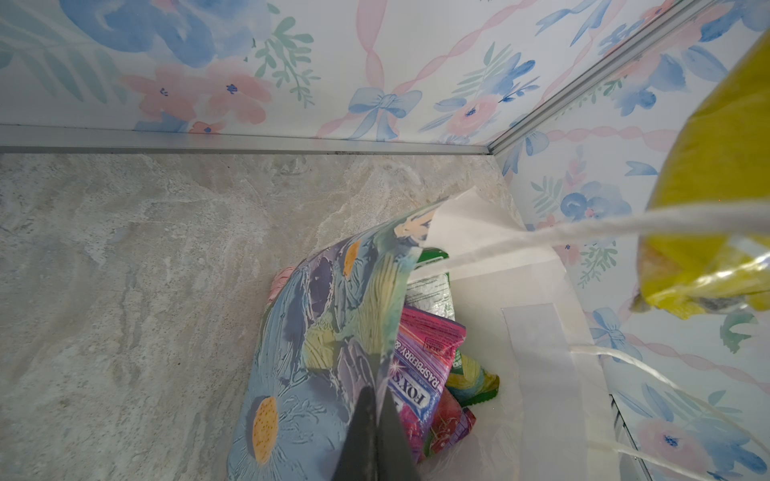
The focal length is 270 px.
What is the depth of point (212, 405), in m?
0.264
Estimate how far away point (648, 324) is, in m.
0.655
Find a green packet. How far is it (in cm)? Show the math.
Position in the image: (471, 385)
Edges: (457, 400), (481, 366)
Size in pixels = √((481 - 457)² + (400 - 366)²) = 42 px
Physical size ≈ 3.6 cm
Depth = focal length × physical size / size in pixels = 270 × 3.6 / 42 = 23.1 cm
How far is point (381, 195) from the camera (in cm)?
48.7
